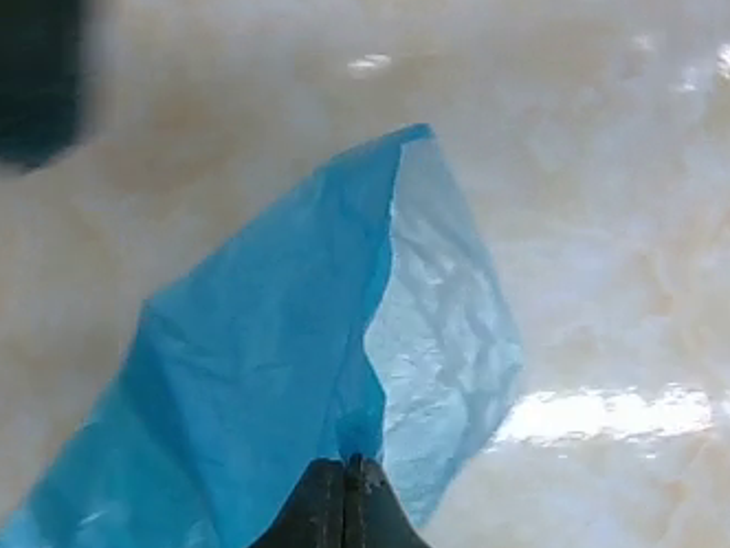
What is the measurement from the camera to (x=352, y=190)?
192mm

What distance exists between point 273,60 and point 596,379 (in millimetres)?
135

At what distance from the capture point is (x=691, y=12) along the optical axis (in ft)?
0.85

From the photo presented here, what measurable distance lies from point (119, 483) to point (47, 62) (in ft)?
0.61

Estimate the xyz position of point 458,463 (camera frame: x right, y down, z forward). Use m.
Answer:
(0.028, 0.057, 0.255)

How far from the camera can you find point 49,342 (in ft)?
0.86

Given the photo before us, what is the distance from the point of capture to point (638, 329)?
0.26 meters

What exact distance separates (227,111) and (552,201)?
101mm

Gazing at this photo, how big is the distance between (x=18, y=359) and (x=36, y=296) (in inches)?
0.81

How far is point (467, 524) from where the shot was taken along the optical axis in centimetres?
25.4

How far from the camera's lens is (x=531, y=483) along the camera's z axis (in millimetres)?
255

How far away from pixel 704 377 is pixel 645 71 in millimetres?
91

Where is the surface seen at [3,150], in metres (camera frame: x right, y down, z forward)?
(-0.041, -0.014, 0.098)

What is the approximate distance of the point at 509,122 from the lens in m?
0.26

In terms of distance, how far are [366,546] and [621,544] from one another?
17.8 cm

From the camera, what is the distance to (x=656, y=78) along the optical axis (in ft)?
0.85

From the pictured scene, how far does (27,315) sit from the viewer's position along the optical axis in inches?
10.34

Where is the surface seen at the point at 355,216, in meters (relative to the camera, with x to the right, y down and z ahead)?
(-0.002, -0.012, 0.187)
